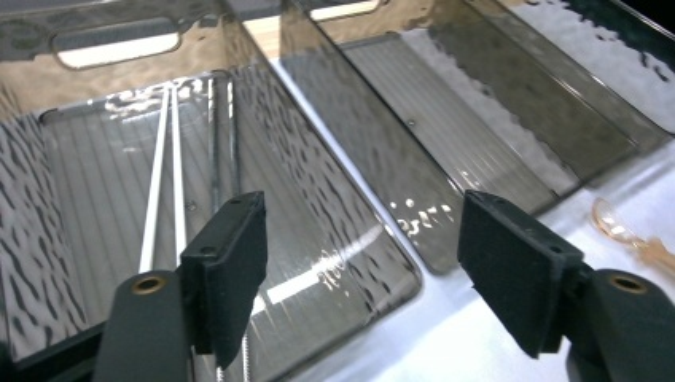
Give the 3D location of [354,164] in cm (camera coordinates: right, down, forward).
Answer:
(1.3, -2.2, 28.1)

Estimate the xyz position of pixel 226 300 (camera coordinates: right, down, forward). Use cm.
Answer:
(-2.3, 2.2, 7.0)

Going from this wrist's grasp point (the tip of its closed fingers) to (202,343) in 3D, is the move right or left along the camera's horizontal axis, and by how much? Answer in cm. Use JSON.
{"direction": "left", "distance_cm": 3.7}

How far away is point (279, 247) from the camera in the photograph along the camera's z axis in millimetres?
234

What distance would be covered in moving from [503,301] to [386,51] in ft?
1.127

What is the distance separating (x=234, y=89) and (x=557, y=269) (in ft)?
0.956

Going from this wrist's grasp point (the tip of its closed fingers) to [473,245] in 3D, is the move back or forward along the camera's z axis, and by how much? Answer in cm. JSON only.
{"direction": "back", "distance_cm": 1.9}

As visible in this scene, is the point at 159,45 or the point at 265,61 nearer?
the point at 265,61

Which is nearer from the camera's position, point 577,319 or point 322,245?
point 577,319

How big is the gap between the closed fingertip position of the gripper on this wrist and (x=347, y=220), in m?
0.088

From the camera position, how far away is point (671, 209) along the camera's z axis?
315 millimetres

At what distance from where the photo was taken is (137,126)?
0.886 feet

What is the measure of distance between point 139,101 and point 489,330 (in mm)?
319

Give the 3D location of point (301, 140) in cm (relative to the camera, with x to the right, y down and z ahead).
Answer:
(-2.2, -3.2, 21.7)

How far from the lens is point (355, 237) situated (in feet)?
0.661

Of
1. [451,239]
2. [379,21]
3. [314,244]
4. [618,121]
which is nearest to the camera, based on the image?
[451,239]

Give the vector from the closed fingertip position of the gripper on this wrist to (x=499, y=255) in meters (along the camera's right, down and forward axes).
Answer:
(0.030, 0.008, -0.030)

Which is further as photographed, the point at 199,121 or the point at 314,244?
the point at 199,121

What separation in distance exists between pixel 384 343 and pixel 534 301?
15.8 cm

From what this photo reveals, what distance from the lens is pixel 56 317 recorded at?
0.161 metres

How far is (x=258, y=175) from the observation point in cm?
26.1

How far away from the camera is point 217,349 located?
0.072 m

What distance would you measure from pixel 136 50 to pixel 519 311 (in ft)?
1.011

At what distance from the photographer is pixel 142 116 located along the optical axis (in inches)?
10.86

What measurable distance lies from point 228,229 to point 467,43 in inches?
12.64

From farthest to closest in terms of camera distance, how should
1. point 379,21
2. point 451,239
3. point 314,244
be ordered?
1. point 379,21
2. point 314,244
3. point 451,239

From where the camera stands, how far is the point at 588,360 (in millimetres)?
59
